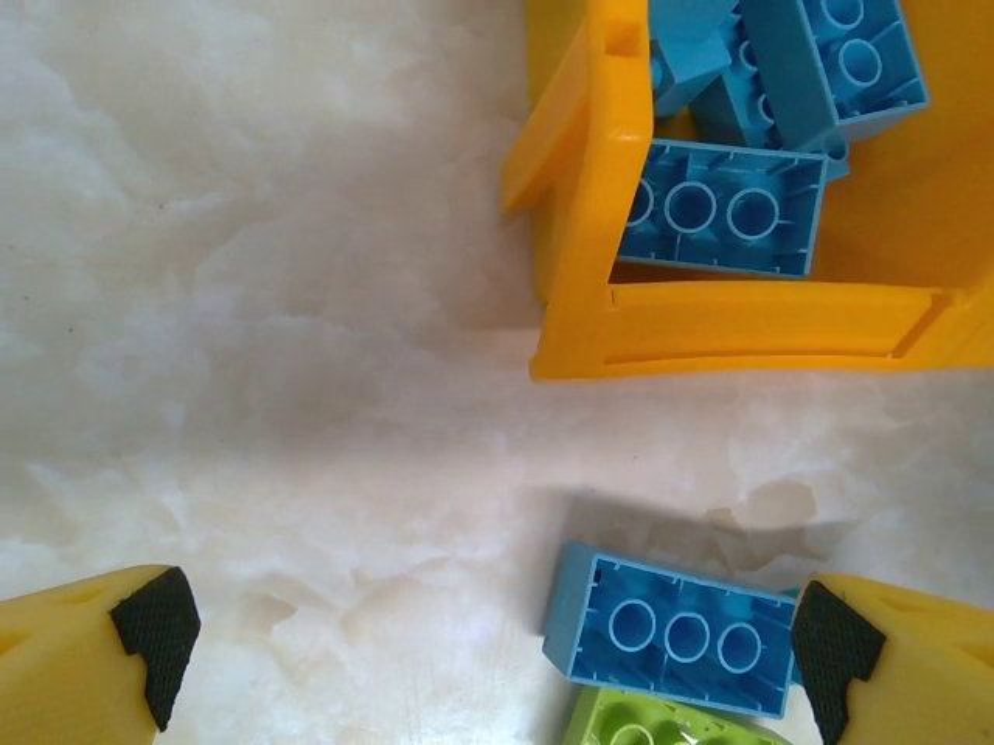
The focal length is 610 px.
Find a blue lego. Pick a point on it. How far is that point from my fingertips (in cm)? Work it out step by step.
Where the fingertips would meet: pixel (491, 600), depth ≈ 9.4 cm
Blue lego: pixel (722, 208), depth ≈ 15.9 cm
Ahead = object depth - fingertip depth = 15.9 - 9.4 = 6.5 cm
Right of the fingertips ≈ 6.1 cm
Down from the fingertips ≈ -7.8 cm
Straight-line distance = √(ahead² + right² + down²) = √(6.5² + 6.1² + (-7.8)²) = 11.8 cm
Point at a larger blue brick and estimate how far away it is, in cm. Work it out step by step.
Position in the image: (637, 627)
Edge pixels: (657, 694), (687, 573)
Apparent size = √((687 - 657)² + (694 - 573)²) = 125 px
True size ≈ 3.1 cm
Distance from the camera = focal length × true size / apparent size = 610 × 3.1 / 125 = 15.1 cm
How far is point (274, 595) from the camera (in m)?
0.157
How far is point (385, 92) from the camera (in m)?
0.175
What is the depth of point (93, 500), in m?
0.150
